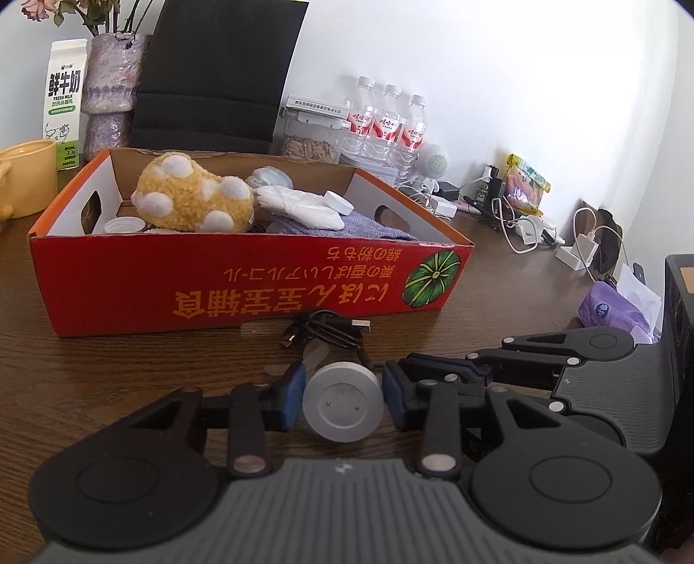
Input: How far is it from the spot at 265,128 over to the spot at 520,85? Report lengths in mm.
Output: About 685 millimetres, straight-line.
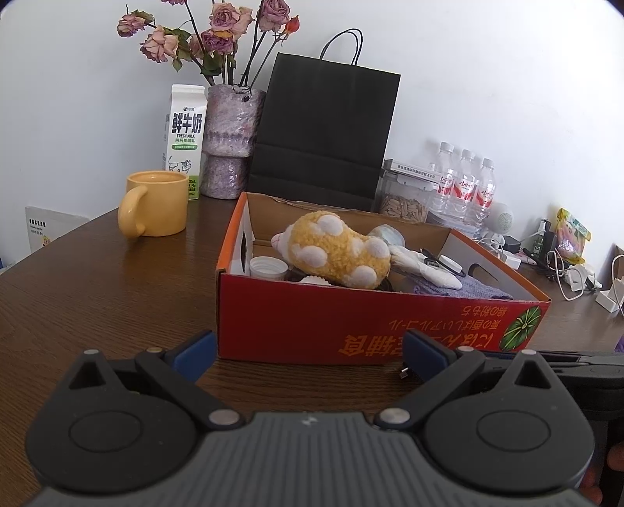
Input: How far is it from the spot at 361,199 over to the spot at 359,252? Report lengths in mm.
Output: About 328 millimetres, straight-line.
